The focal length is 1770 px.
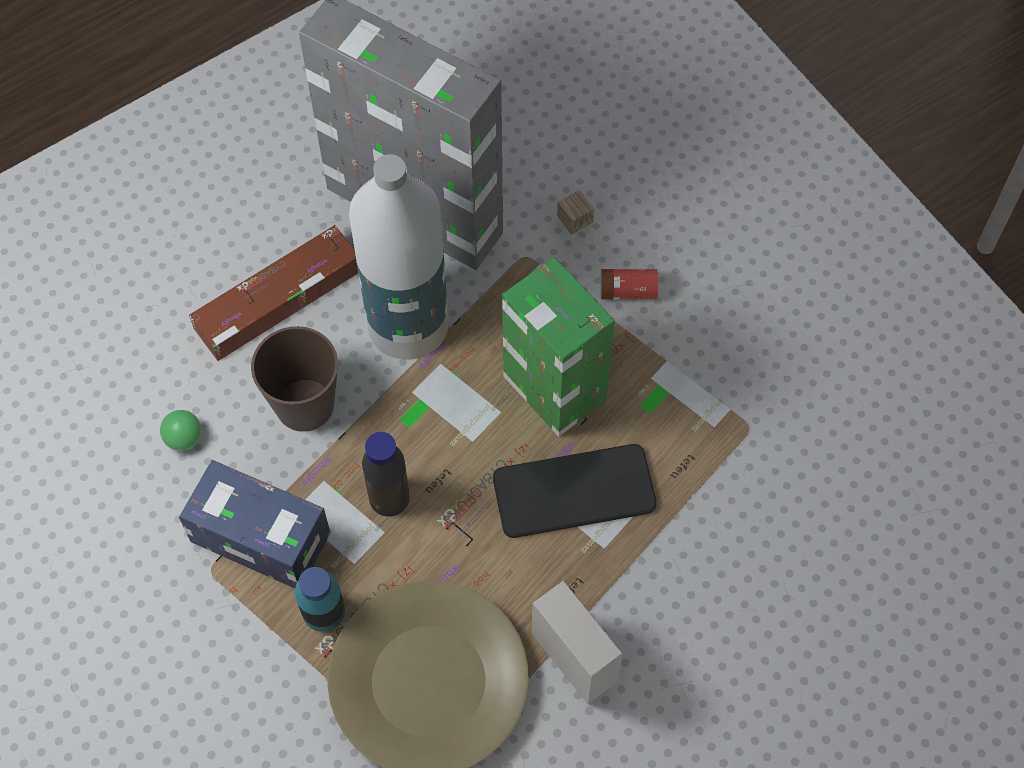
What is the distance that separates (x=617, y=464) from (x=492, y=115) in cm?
38.4

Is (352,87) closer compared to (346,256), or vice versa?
(352,87)

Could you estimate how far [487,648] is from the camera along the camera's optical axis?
1.748 metres

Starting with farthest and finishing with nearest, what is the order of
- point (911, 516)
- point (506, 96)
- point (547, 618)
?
point (506, 96), point (911, 516), point (547, 618)

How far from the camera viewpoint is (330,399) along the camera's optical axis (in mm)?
1816

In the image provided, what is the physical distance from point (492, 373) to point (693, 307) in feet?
0.763

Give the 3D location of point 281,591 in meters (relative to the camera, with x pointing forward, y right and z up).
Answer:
(1.783, -0.233, -0.209)

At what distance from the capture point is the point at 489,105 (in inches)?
67.21

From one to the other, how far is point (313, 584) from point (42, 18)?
68.98 inches

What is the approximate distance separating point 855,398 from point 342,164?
23.82 inches

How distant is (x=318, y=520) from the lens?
174.4 cm

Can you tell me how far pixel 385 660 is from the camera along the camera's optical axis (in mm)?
1748

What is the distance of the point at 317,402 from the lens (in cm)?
178.5

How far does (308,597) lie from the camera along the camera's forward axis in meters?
1.693

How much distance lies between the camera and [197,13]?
310.2 cm

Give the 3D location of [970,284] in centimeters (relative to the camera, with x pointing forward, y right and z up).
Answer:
(193.4, 50.2, 10.9)

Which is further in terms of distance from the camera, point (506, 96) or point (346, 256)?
point (506, 96)
